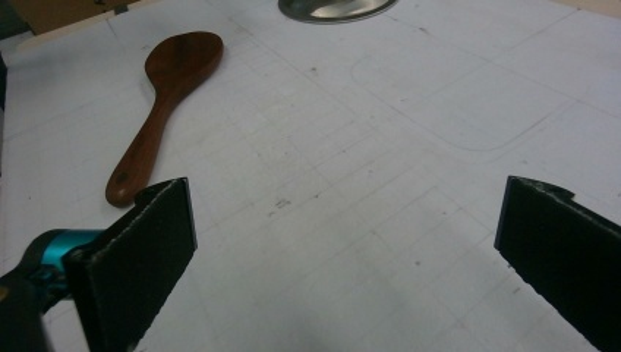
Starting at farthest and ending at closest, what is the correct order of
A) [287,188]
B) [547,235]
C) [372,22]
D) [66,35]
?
[66,35]
[372,22]
[287,188]
[547,235]

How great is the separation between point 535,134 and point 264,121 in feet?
0.617

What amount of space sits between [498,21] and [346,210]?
260 mm

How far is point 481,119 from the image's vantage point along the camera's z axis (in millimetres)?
221

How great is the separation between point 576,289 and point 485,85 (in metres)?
0.213

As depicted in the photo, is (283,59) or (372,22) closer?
(283,59)

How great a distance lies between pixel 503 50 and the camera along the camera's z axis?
27.1cm

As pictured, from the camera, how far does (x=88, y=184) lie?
0.743 ft

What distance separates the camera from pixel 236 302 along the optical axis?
15.9 cm

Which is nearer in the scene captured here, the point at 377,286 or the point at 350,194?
the point at 377,286

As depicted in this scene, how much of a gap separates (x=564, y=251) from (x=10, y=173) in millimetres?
338

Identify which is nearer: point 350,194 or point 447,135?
point 350,194

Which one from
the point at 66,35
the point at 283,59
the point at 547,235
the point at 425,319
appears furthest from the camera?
the point at 66,35

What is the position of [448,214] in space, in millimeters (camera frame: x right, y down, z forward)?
(77, 22, 176)

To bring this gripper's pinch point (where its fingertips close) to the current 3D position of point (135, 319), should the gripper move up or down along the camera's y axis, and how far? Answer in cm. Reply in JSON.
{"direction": "down", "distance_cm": 2.2}

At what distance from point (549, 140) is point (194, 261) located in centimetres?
23.0

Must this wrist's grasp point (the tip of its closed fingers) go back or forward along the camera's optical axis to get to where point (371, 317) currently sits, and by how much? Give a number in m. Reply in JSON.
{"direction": "forward", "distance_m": 0.034}

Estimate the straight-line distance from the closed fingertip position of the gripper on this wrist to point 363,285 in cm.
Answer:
6.8

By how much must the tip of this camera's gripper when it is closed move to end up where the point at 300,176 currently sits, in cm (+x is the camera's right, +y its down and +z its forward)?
(-1.5, -0.6, 9.4)

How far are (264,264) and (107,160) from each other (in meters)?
0.159

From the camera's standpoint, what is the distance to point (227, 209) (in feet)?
0.647

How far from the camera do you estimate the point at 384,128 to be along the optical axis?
227 millimetres

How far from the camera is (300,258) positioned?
0.170 metres

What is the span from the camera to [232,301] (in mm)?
160

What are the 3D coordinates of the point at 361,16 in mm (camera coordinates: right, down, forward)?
(54, -169, 339)

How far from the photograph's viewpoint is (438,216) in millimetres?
177

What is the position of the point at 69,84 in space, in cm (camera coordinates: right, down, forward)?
(-24.8, -9.4, 32.5)
